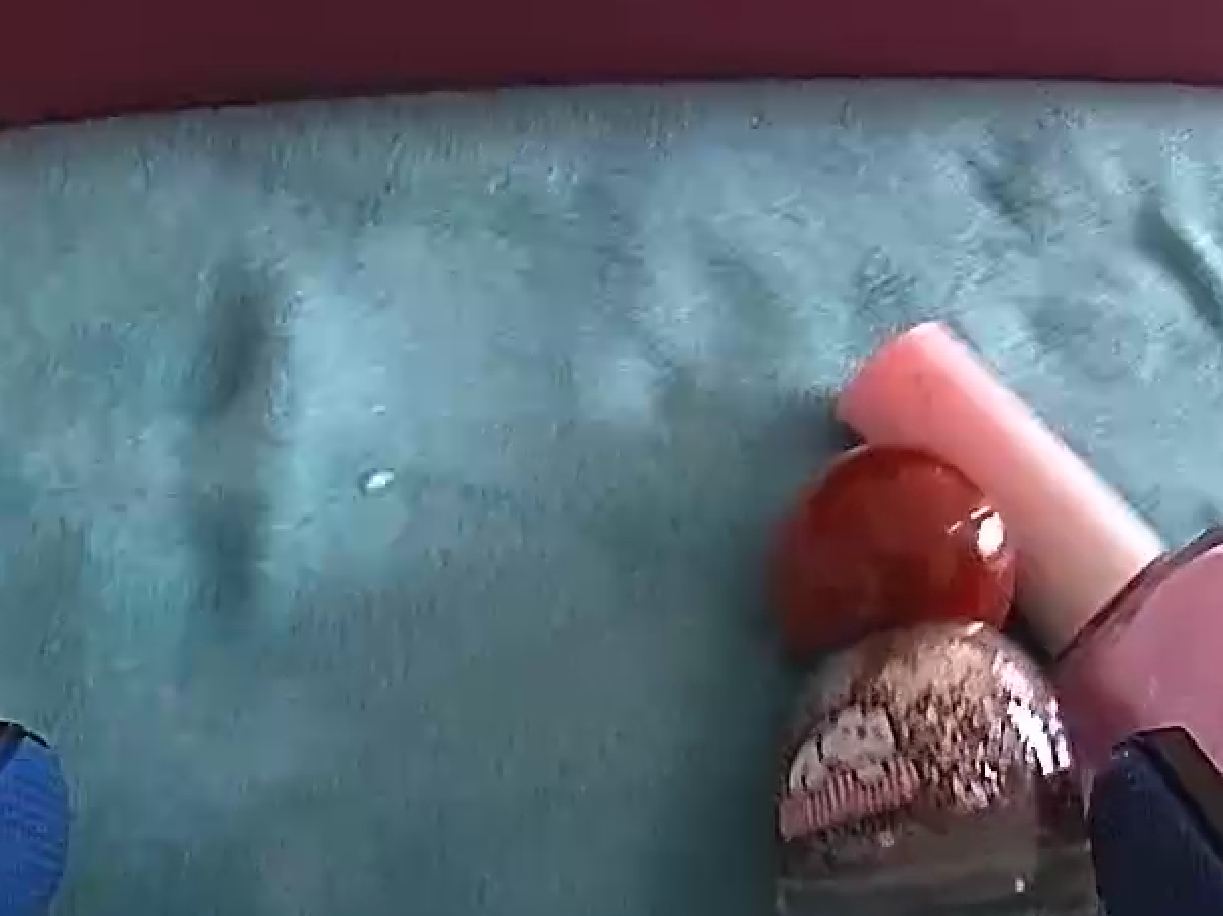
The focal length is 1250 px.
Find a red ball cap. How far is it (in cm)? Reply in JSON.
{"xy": [895, 561], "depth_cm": 12.3}
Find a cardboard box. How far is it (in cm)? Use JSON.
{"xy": [541, 37], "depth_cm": 17.5}
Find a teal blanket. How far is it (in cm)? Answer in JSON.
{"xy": [279, 511], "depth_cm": 14.0}
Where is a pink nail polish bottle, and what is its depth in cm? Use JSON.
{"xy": [1217, 662], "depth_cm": 12.1}
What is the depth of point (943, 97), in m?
0.202
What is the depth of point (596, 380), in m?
0.157
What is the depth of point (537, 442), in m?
0.150
